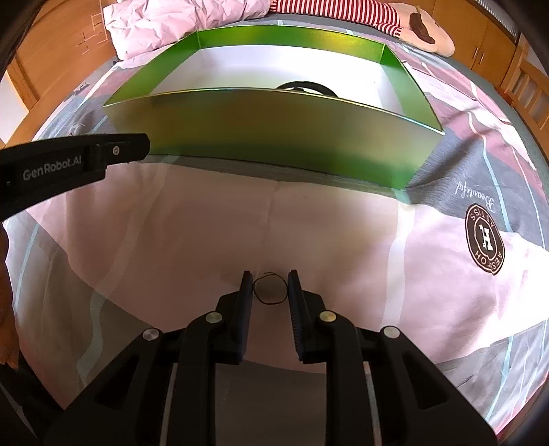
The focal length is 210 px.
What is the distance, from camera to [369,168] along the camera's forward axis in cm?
14.9

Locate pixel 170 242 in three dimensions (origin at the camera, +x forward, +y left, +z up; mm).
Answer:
(146, 75, -14)

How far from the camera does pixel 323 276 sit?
5.26 inches

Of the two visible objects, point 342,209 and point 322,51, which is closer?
point 342,209

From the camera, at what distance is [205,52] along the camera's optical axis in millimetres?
236

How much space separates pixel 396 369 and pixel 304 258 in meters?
0.097

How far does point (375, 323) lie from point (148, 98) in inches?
8.98

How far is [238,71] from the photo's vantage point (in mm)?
249

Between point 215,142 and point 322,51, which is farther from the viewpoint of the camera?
point 322,51

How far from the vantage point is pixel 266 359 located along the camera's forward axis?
0.112 metres

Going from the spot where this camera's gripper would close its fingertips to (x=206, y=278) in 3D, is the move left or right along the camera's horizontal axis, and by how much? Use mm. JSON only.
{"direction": "left", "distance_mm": 45}

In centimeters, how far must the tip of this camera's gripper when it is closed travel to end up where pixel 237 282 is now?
2.4

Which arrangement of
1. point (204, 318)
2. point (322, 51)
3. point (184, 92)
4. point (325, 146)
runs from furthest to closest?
point (322, 51), point (325, 146), point (184, 92), point (204, 318)

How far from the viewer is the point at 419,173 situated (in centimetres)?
17.2

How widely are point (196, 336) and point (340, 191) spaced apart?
0.136m

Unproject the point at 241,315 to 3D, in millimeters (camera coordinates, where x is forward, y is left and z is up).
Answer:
(80, 12, -38)

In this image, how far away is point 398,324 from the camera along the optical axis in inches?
4.60

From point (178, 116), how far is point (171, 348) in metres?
0.151

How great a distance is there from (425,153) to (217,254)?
16.6 centimetres

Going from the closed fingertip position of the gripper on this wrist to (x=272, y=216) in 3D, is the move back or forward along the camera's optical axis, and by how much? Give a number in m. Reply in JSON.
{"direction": "forward", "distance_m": 0.022}

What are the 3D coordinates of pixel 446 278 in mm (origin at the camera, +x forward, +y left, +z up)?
(127, -147, -45)

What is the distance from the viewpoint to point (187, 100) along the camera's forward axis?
12.0 cm

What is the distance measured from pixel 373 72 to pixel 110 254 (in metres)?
0.385

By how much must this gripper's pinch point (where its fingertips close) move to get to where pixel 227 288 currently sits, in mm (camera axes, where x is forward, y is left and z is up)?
(2, 29, -6)

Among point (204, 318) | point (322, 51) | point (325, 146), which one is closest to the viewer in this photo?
point (204, 318)

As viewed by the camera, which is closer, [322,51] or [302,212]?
[302,212]

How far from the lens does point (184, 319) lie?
0.402 ft
